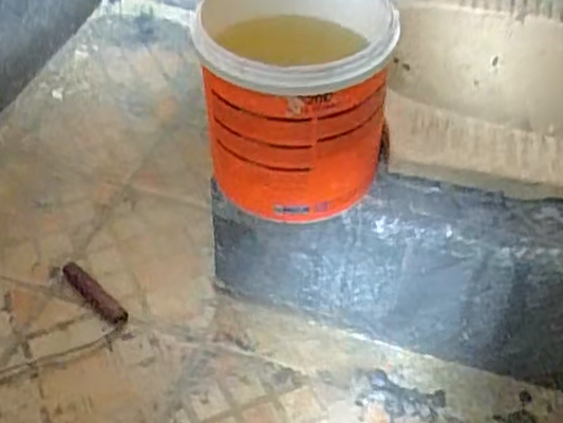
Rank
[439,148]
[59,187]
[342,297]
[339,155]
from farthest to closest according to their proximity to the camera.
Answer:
[59,187] → [342,297] → [439,148] → [339,155]

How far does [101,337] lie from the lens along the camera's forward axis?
2.762ft

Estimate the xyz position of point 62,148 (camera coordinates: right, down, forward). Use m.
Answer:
(-0.326, -0.094, 1.055)

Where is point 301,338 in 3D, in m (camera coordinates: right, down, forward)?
(0.024, 0.153, 0.857)

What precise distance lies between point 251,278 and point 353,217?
0.586ft

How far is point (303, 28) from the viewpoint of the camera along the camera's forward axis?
0.708 meters

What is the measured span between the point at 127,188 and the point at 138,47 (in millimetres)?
340

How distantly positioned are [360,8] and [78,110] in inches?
21.54

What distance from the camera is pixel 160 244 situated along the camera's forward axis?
0.943 metres

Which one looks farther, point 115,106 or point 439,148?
point 115,106

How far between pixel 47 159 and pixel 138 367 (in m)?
0.377

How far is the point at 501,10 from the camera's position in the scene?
94.4 cm

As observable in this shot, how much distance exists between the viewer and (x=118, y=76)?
4.042 ft

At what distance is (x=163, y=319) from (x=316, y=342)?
0.612 feet

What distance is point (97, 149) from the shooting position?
1.060 metres

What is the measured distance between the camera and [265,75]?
0.575 meters

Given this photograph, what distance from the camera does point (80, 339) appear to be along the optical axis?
83.9 cm

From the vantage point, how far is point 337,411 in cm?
79.1

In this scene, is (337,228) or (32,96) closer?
(337,228)

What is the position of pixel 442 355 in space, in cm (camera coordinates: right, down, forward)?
(18.9, 17.0, 84.1)

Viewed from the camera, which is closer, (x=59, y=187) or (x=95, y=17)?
(x=59, y=187)

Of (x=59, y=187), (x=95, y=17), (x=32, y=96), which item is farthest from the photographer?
(x=95, y=17)

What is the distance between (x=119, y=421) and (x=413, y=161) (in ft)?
1.370
